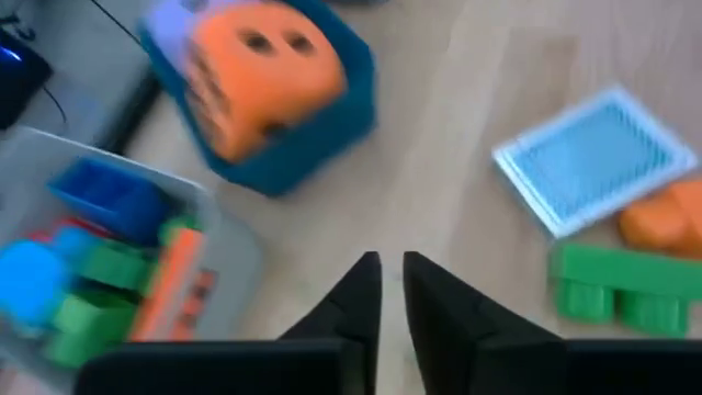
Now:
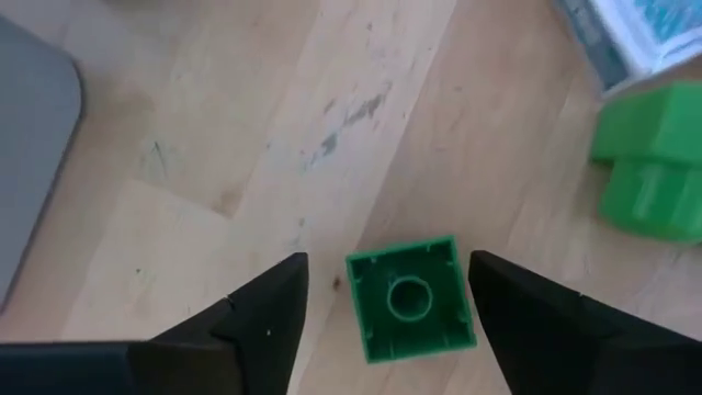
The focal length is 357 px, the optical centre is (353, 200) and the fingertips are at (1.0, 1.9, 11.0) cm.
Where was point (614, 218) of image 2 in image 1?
[562, 313]
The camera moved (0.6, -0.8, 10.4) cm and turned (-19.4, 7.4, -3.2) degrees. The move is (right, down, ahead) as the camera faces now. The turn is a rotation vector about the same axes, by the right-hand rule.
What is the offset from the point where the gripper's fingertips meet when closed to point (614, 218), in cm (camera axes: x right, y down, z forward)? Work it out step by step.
In image 1: (562, 313)
Lens distortion: small
With the camera's turn undone = (562, 313) rotated by (19.4, -7.4, 3.2) degrees = (493, 195)
Parallax in x = 493 - 614 = -121 px
Pixels from centre = 493 - 353 = 140 px
Depth = (focal length * move right - pixels from centre * move ahead) / parallax = (357 * 0.6 - 140 * 10.4) / (-121) = (214.2 - 1456) / (-121) = -1241.8 / (-121) = 10.3 cm
Right of the camera = (x - centre x) * depth / focal length = (614 - 353) * 10.3 / 357 = 7.5 cm
Down from the camera = (y - centre y) * depth / focal length = (218 - 200) * 10.3 / 357 = 0.5 cm
From the fingertips = (right, down, depth) - fingertips = (7.5, 0.5, 10.3) - (1.0, 1.9, 11.0) = (6.5, -1.4, -0.7) cm
Between the fingers? no
